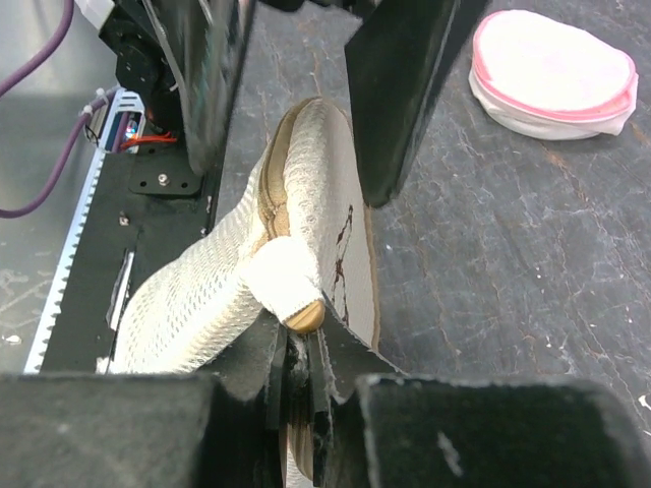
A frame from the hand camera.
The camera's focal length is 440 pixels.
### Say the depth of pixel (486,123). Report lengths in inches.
18.5

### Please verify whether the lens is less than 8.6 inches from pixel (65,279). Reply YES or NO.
NO

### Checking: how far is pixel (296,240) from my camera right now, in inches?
4.5

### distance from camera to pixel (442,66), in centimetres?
13.4

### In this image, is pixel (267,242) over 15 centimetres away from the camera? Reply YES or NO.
NO

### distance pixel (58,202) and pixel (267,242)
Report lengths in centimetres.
38.0

